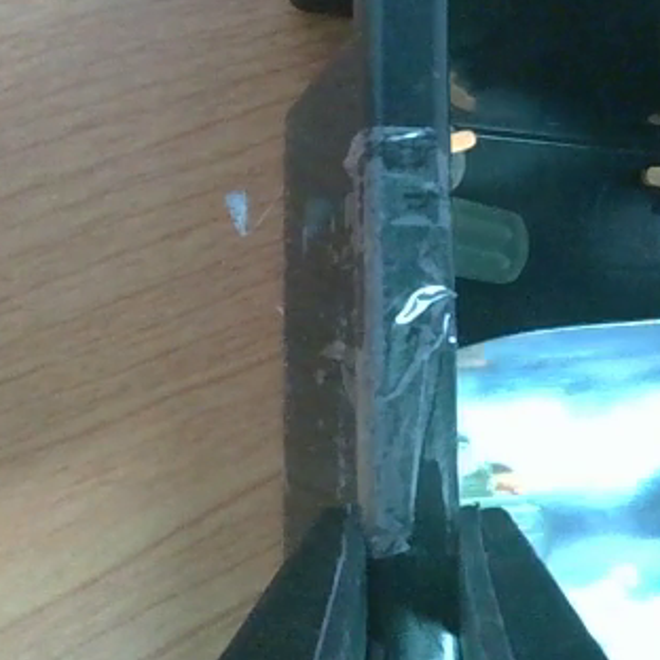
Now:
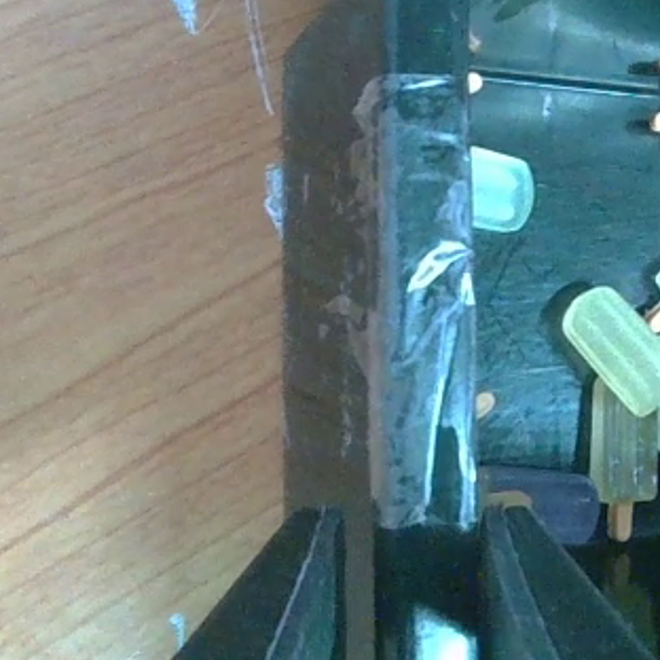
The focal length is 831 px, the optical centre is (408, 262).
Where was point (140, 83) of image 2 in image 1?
[188, 281]
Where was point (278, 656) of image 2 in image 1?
on the gripper
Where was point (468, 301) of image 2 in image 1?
moved
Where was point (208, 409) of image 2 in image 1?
[227, 603]
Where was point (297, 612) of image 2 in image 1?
on the gripper
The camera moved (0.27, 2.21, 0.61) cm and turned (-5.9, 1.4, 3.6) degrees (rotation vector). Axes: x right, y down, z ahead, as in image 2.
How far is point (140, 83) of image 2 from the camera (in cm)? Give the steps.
In image 1: (188, 281)
Lens distortion: small
Without the rotation = (188, 281) rotated by (5.9, -1.4, -3.6) degrees = (165, 210)
Disparity in y = 210 - 83 = 127 px
Pixels from centre = 210 - 262 = -52 px
Depth = (focal length · move down - pixels from centre · move ahead) / disparity = (831 · 2.21 - (-52) · 0.61) / 127 = (1836.51 - (-31.72)) / 127 = 1868.23 / 127 = 14.7 cm
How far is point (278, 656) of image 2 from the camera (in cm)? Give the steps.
In image 1: it moves with the camera, so can't triangulate
Estimated depth ≈ 6.2 cm
